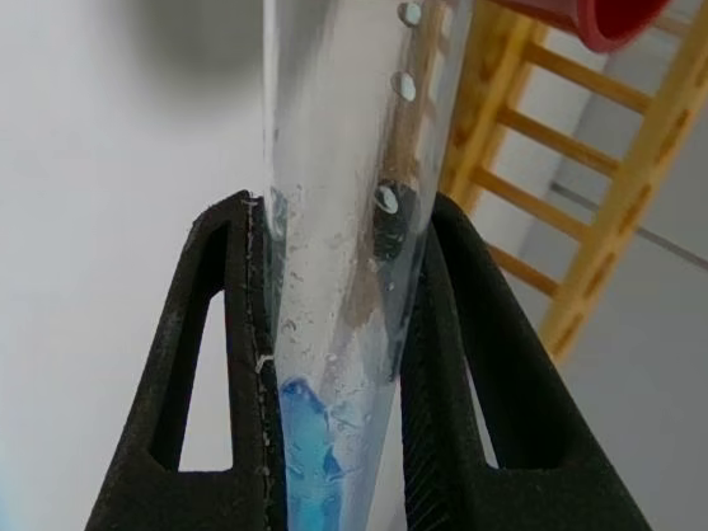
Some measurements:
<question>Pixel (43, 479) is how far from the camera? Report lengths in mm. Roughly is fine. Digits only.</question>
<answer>255</answer>
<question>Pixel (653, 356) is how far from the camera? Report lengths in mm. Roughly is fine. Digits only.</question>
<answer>538</answer>
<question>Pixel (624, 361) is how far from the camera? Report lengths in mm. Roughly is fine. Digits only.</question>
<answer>550</answer>
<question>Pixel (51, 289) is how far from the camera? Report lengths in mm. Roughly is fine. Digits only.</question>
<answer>212</answer>
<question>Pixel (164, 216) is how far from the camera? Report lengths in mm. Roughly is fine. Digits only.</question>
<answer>238</answer>
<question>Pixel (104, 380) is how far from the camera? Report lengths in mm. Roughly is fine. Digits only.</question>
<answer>255</answer>
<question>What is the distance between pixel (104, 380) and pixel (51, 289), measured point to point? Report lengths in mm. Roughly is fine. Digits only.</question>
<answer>53</answer>
